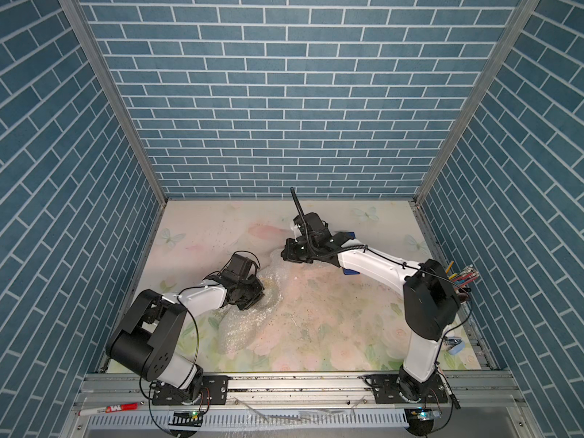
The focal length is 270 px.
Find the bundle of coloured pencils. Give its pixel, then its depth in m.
(469, 273), 0.798 m
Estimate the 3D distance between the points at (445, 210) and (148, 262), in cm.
119.2
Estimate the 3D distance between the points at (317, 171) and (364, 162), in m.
0.20
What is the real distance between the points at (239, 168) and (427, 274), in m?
0.83
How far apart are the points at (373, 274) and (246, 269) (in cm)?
35.1
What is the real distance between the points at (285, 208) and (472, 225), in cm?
70.7
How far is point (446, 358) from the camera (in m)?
0.82
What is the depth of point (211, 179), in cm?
118.8
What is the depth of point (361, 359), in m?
0.81
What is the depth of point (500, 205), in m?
0.81
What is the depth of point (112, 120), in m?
0.91
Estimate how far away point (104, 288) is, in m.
0.86
